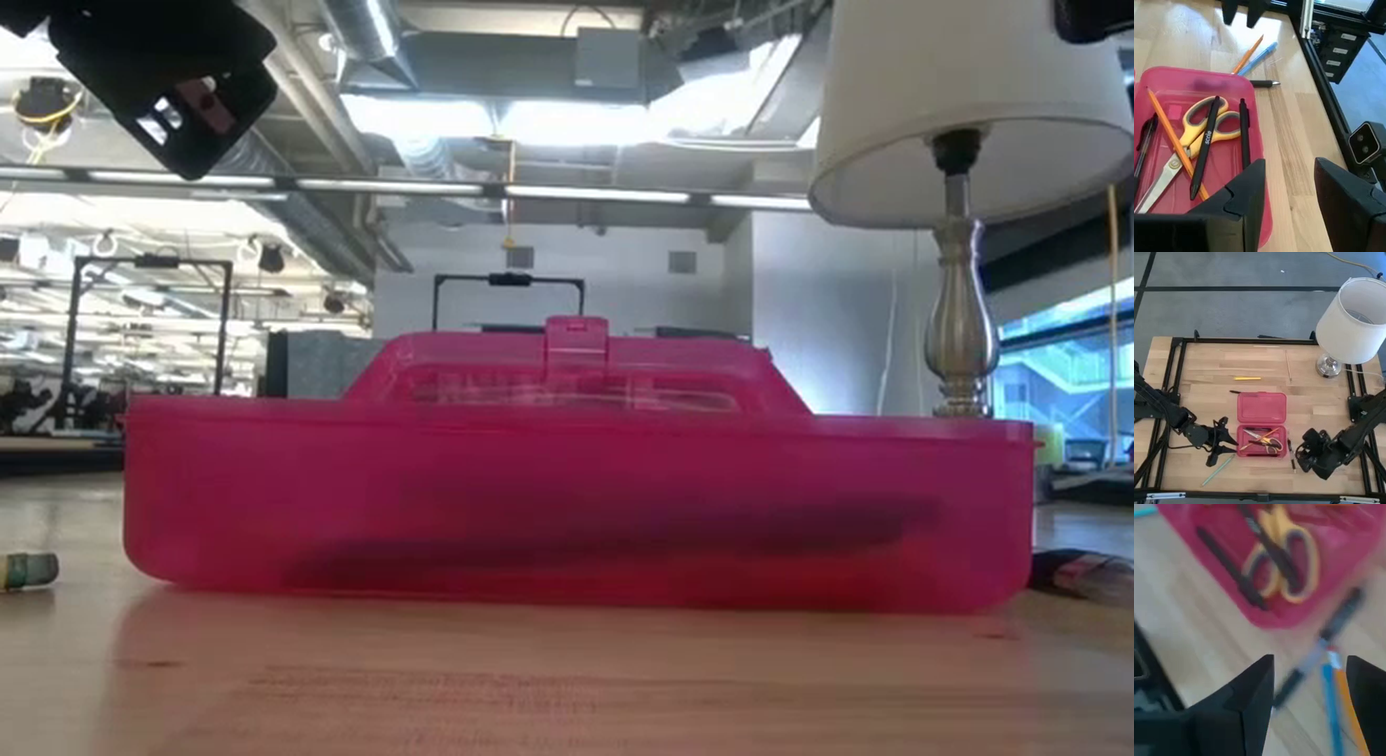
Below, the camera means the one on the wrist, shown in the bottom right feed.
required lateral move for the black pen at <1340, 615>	right
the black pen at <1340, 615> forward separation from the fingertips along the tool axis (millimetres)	91
